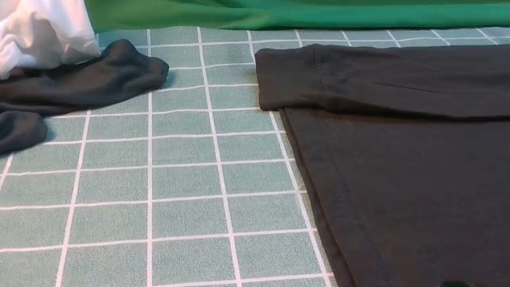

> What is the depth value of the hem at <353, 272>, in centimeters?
Roughly 34.2 cm from the viewpoint.
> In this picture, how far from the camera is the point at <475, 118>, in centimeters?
About 49.5 cm.
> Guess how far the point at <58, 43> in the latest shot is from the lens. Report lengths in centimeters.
The depth is 48.9 cm.
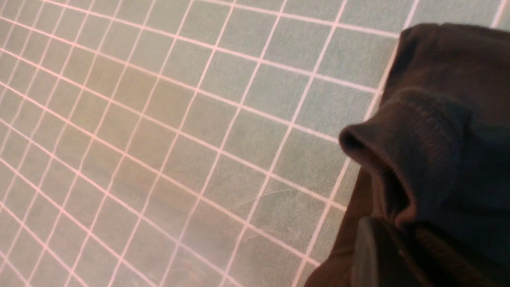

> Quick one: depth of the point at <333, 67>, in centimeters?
About 30.3 cm from the camera.
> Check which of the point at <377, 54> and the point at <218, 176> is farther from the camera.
The point at <218, 176> is the farther one.
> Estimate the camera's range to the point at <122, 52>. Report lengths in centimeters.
Close to 46.5 cm.
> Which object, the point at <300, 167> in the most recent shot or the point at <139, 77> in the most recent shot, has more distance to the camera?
The point at <139, 77> in the most recent shot lies farther out.
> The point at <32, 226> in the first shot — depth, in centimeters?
Close to 37.1 cm.
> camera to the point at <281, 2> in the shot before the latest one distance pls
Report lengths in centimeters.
About 63.9 cm from the camera.
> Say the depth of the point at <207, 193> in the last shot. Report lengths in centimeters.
34.0 cm from the camera.
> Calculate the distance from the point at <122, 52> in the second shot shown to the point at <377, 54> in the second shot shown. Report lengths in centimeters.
Approximately 32.8 cm.
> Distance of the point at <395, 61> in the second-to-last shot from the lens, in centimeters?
Approximately 57.9 cm.
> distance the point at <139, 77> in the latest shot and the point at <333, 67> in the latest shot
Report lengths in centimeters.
About 24.6 cm apart.
